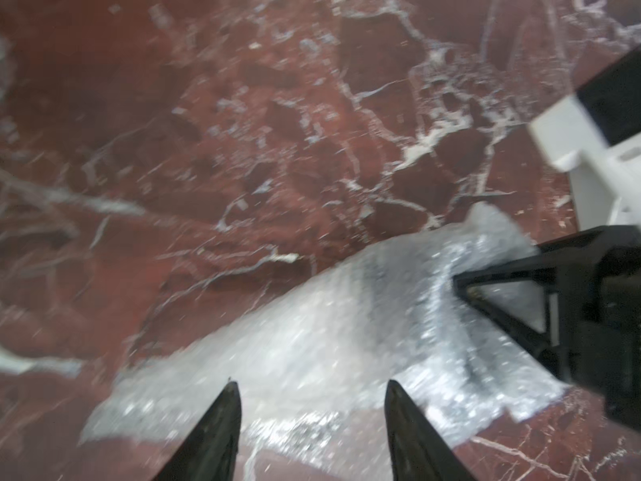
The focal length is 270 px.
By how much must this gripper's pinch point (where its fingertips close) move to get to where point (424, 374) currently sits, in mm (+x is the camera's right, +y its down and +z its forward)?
(62, 21, 60)

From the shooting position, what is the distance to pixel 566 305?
138mm

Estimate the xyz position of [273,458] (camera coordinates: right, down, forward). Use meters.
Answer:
(-0.037, 0.157, 0.206)

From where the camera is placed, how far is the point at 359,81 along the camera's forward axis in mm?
250

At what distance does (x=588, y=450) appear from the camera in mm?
316

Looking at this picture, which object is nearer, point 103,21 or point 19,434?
point 19,434

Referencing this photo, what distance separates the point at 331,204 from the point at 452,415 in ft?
0.52

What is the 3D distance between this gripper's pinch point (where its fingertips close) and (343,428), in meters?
0.16

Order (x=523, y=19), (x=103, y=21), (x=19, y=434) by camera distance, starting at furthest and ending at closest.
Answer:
(x=523, y=19) > (x=103, y=21) > (x=19, y=434)

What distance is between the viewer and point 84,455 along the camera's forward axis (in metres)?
0.17

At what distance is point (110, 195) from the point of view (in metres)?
0.18

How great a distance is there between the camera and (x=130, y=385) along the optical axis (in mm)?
179

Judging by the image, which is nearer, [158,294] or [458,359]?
[458,359]

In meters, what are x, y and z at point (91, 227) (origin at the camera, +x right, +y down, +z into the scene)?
(-0.156, -0.009, 0.177)

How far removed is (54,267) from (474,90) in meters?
0.40

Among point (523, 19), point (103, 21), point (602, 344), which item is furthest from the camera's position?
point (523, 19)

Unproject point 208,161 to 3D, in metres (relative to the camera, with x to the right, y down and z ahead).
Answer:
(-0.086, -0.057, 0.204)

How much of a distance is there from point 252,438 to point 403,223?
20.9cm

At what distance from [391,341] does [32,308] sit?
22.8 cm

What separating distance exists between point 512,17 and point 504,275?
0.32 metres

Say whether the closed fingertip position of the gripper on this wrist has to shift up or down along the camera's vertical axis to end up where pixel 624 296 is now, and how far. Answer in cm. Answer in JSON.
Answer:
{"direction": "up", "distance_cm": 2.9}

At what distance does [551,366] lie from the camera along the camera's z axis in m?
0.15

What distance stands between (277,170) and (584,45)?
1.438ft

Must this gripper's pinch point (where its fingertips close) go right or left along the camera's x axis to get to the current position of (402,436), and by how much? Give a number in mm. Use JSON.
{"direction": "right", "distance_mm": 26}

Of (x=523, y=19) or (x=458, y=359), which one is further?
(x=523, y=19)

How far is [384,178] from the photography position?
0.25 meters

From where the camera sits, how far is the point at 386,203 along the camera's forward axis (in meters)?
0.25
